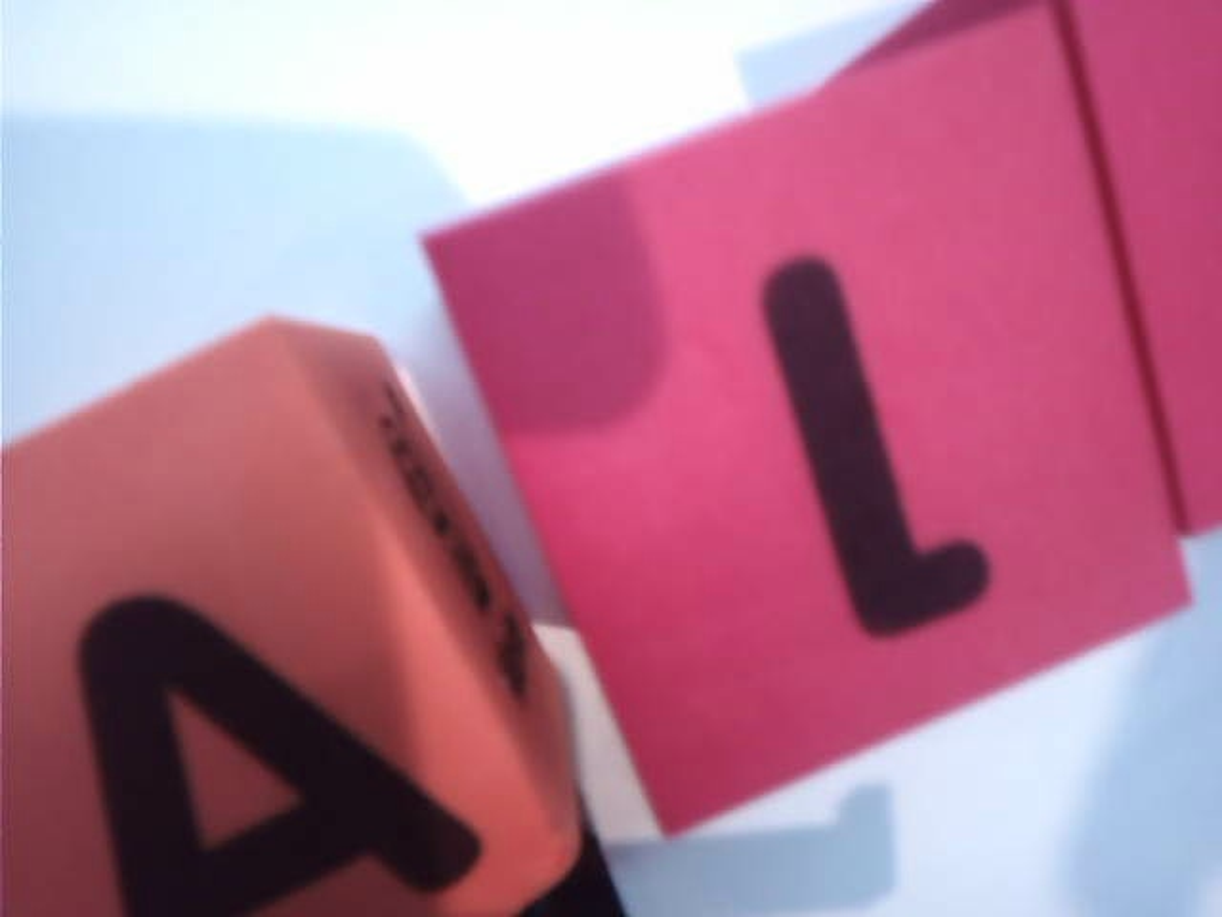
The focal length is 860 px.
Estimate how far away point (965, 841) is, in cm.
13.4
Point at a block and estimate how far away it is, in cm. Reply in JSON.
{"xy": [804, 362], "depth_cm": 6.6}
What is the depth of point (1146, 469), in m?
0.071
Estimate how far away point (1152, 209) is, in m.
0.067
